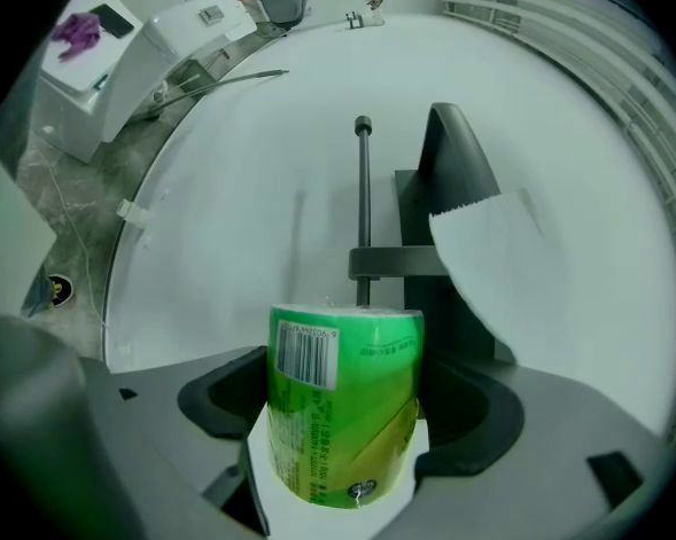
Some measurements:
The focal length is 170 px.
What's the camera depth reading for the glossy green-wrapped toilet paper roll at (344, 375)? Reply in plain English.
Looks like 58 millimeters.
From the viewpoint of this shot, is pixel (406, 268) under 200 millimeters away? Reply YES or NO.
YES
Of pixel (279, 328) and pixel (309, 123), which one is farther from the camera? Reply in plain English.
Pixel (309, 123) sits farther back.
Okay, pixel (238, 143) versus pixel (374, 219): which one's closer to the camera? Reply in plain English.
I'd say pixel (374, 219).
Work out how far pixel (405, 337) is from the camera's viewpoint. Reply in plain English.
Estimated at 65 millimeters.
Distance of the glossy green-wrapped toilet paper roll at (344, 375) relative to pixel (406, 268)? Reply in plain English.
Somewhere around 65 millimeters.
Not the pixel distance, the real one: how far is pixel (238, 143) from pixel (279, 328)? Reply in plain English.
I get 436 millimeters.
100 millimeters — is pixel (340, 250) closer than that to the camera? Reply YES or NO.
NO
